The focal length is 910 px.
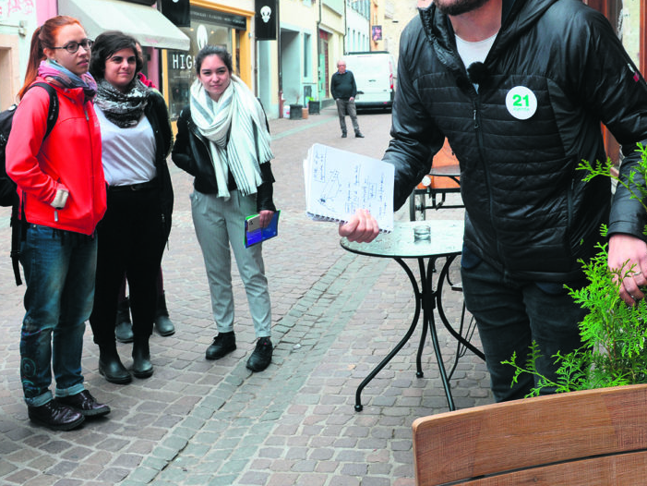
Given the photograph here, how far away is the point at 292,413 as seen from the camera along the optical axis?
4.44 meters

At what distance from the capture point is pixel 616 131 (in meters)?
2.31

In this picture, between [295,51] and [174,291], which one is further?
[295,51]

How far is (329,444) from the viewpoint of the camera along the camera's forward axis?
13.2 feet

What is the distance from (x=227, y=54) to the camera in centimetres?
529

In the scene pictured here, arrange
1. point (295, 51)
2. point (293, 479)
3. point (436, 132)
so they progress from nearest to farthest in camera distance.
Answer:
point (436, 132)
point (293, 479)
point (295, 51)

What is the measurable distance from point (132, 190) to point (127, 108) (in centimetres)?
45

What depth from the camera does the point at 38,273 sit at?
4.18 metres

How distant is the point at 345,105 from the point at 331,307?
15505mm

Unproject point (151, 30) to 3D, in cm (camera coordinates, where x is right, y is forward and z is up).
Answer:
(-351, 1865, 435)

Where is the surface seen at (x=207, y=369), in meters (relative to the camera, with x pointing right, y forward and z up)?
(-0.65, 5.17, -0.70)

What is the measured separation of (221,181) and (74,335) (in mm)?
1187

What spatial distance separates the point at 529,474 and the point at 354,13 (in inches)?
2047

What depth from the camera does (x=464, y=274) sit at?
2.78 metres

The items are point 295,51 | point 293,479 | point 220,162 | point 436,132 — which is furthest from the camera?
point 295,51

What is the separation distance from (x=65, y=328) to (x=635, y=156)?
303cm

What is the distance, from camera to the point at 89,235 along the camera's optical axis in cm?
435

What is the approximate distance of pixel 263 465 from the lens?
3.87 meters

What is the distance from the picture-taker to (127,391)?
4875 mm

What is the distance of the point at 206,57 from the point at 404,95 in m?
2.65

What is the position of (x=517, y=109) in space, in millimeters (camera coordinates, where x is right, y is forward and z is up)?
(513, 2363, 353)

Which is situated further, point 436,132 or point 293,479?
point 293,479

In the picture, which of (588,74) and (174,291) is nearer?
(588,74)
